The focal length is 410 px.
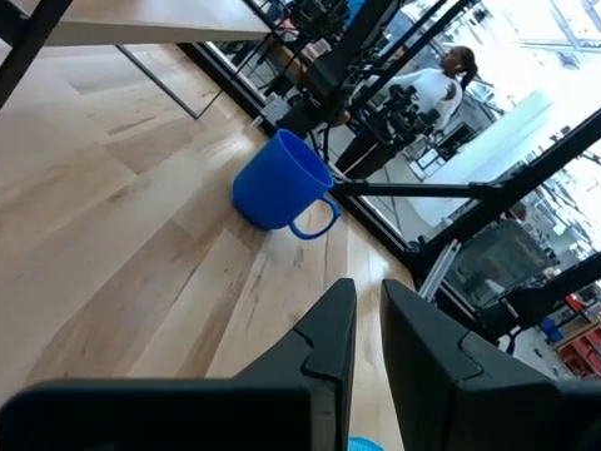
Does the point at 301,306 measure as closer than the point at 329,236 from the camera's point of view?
Yes

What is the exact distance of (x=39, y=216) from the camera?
0.917 feet

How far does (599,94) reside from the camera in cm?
370.5

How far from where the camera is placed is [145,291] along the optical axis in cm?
30.0

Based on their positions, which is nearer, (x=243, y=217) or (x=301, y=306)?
(x=301, y=306)

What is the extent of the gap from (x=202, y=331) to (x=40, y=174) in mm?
160

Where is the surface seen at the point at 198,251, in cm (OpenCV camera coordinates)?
(-9.1, 2.3, 37.5)

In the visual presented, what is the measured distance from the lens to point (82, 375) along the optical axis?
0.750 feet

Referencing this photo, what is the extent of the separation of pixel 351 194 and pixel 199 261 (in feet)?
1.557

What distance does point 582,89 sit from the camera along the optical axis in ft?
12.443

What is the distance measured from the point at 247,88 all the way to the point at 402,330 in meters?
0.761

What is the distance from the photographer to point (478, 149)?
411.5cm

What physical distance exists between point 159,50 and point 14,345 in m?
0.534

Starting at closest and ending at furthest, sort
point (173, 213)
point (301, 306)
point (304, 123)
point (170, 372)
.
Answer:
1. point (170, 372)
2. point (173, 213)
3. point (301, 306)
4. point (304, 123)

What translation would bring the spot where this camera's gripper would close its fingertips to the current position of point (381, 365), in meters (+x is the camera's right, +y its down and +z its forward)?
(0.077, 0.147, 0.369)

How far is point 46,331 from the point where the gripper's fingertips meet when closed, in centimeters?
20.4

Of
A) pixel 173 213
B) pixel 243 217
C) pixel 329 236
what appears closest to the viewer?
pixel 173 213

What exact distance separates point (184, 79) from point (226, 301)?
414mm

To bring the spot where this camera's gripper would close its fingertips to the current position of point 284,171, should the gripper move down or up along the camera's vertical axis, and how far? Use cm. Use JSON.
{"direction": "up", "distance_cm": 7.8}

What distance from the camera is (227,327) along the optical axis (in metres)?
0.335

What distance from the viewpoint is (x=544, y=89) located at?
399.2 cm

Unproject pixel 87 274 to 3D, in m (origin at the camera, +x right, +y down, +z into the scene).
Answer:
(-0.138, 0.032, 0.275)

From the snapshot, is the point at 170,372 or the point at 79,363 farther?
the point at 170,372

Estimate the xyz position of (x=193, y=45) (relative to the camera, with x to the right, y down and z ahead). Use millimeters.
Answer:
(-184, -312, 722)

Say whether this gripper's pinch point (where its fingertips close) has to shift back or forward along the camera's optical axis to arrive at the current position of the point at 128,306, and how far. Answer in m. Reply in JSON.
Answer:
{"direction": "forward", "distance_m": 0.173}

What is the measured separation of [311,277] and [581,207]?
437.9 cm

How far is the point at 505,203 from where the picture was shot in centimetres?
75.1
